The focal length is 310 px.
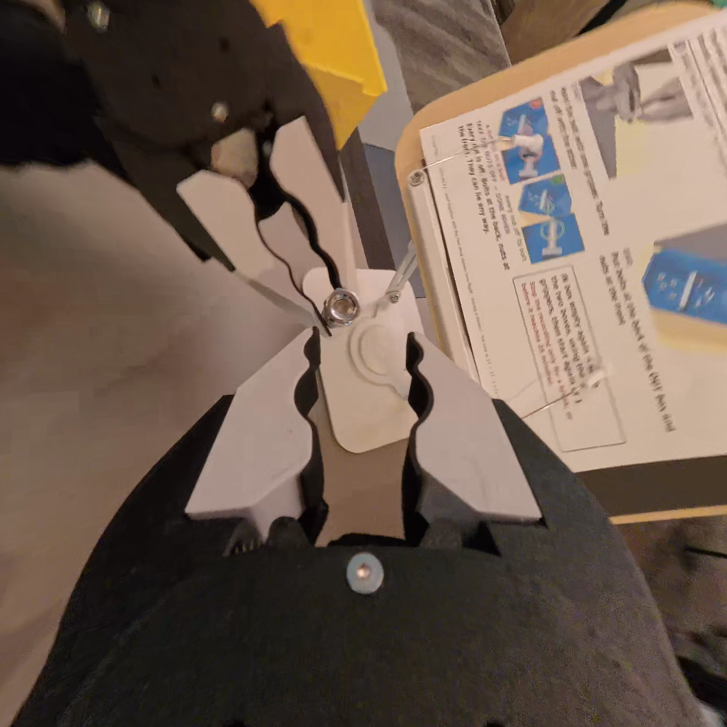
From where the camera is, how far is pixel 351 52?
0.39m

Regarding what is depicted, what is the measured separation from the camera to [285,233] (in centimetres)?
37.1

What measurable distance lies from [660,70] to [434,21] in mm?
2814

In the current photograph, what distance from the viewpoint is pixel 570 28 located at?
213.9 cm

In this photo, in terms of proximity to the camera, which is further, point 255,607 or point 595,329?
point 595,329

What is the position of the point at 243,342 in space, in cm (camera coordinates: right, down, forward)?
(-12.5, -2.2, 31.7)

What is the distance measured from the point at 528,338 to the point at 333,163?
0.553 ft

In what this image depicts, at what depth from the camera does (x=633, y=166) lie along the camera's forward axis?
0.685ft

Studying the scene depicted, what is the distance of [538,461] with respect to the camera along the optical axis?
0.07 m

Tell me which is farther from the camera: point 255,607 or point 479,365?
point 479,365

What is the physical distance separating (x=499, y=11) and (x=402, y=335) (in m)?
3.86

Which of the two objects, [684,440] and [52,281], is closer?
[684,440]

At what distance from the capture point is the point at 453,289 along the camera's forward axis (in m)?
0.23

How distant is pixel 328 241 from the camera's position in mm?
164

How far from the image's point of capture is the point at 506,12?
2568 mm

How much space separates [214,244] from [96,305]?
0.651ft

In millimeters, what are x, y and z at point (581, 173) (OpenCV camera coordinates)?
(156, -136, 218)
